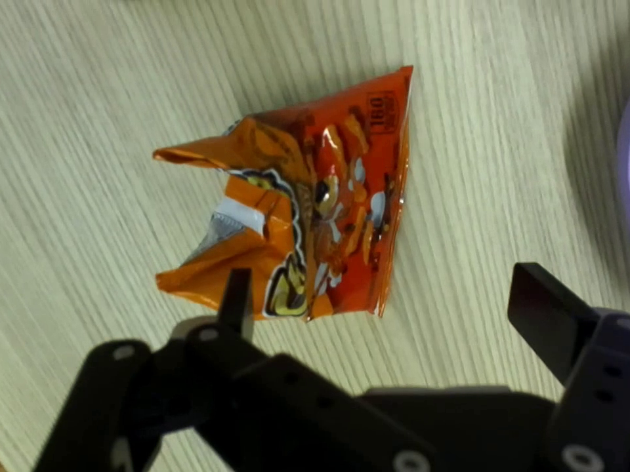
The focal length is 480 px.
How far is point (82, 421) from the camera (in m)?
0.085
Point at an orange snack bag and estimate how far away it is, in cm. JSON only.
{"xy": [312, 156], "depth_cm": 17.8}
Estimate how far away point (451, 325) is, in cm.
25.9
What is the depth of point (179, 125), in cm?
22.7
